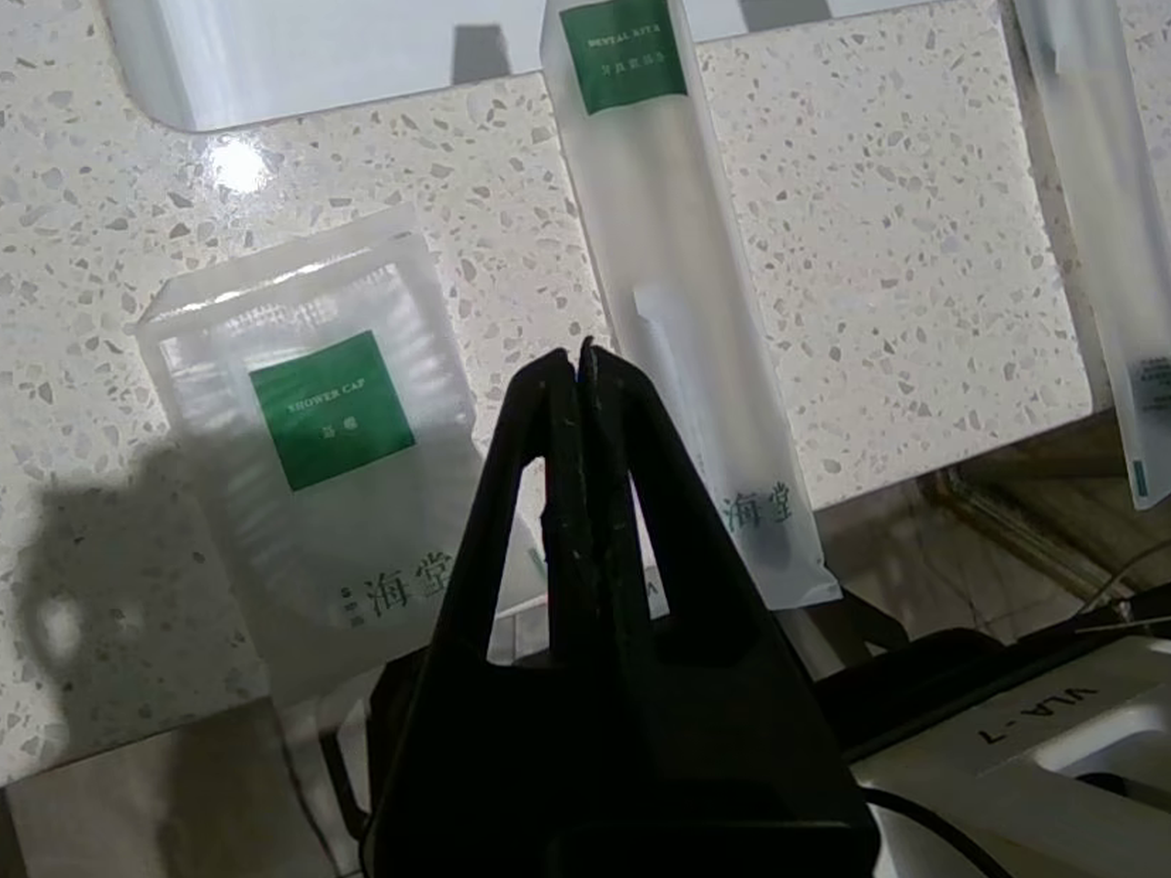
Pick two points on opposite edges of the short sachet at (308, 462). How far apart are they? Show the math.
Physical size ≈ 6.3 cm
Opposite edges: (202, 503), (472, 400)
Apparent size = √((472 - 202)² + (503 - 400)²) = 289 px
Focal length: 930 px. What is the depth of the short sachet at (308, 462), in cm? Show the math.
Distance = focal length × physical size / apparent size = 930 × 6.3 / 289 = 20.3 cm
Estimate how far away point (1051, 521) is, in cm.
122.3
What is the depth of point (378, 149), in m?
0.22
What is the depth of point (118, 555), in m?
0.20
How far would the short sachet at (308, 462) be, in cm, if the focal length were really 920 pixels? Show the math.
Distance = focal length × physical size / apparent size = 920 × 6.3 / 289 = 20.1 cm
